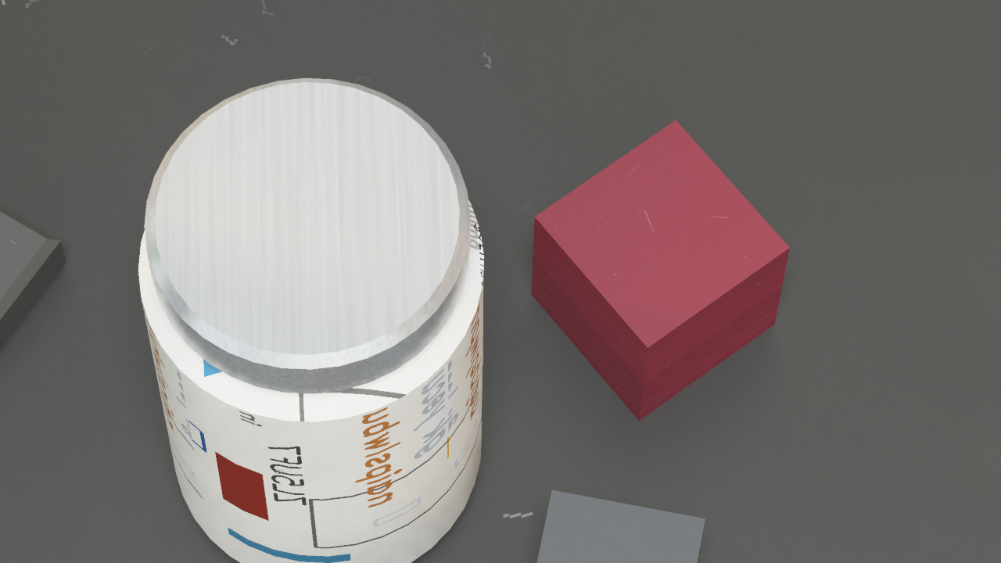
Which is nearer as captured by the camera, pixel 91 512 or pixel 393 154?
pixel 393 154

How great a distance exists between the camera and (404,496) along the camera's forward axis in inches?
26.84

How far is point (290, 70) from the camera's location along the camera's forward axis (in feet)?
2.540

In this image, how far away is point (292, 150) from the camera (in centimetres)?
63.7

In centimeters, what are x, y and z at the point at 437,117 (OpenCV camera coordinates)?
(-1.4, -3.7, 76.9)

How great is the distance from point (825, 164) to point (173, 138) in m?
0.146

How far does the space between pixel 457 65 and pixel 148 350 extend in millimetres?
98

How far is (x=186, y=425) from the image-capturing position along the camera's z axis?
2.187ft

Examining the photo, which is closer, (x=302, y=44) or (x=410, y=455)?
(x=410, y=455)

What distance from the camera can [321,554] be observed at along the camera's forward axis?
69.7 centimetres

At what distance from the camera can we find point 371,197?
0.633 meters

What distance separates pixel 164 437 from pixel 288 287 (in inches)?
4.69

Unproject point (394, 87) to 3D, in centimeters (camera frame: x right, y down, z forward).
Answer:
(-2.4, -4.4, 77.2)

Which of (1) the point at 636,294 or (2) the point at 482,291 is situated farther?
(1) the point at 636,294

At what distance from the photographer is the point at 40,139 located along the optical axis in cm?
76.6

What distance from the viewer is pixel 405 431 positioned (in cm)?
65.3

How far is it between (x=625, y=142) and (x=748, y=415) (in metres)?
0.071
